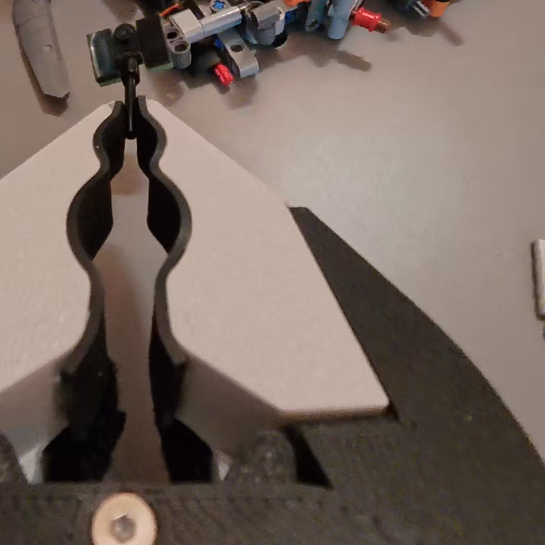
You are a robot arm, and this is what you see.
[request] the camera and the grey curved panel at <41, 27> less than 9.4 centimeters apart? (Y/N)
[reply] N
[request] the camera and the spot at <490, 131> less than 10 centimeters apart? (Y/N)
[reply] N
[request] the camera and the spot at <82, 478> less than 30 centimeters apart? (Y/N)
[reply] Y
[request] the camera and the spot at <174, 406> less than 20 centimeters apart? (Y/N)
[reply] Y
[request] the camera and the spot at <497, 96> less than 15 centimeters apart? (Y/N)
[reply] N
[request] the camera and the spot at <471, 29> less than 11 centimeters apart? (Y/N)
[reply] N
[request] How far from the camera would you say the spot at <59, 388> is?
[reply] Roughly 6.9 centimeters.
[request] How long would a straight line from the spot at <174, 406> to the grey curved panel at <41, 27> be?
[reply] Approximately 18.4 centimeters.
